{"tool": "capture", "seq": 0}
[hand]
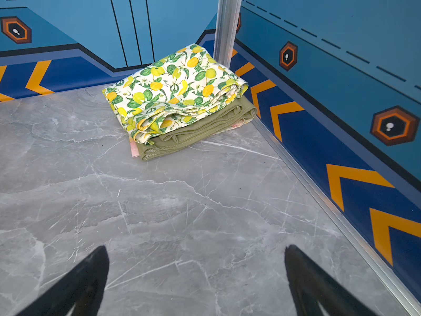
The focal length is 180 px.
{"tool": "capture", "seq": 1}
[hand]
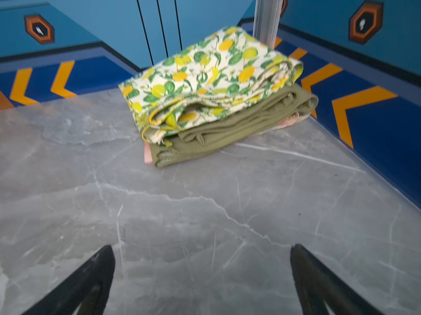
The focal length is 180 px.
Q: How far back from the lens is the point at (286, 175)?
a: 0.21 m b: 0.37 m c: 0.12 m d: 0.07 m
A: a
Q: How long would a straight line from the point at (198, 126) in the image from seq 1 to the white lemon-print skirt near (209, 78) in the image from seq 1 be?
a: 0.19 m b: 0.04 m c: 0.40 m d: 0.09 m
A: d
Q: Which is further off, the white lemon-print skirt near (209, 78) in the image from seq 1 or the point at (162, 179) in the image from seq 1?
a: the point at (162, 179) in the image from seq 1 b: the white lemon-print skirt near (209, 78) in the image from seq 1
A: b
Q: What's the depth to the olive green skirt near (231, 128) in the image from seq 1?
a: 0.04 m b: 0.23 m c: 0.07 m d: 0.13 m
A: b
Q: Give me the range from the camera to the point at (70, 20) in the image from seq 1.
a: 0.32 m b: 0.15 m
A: a
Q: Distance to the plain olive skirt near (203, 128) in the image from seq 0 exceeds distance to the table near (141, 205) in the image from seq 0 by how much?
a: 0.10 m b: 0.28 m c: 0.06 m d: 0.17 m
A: c
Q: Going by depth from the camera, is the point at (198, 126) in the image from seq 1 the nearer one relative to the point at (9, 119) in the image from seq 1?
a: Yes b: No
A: a
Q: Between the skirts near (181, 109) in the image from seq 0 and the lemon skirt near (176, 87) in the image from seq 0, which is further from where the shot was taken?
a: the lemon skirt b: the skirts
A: a
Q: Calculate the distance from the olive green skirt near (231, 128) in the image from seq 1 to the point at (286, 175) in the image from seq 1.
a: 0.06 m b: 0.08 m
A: b
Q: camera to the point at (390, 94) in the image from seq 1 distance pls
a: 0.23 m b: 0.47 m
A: a
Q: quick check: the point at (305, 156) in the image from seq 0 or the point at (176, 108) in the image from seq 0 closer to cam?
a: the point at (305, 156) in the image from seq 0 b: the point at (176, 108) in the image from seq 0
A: b
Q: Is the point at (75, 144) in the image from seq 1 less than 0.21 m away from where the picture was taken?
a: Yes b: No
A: b
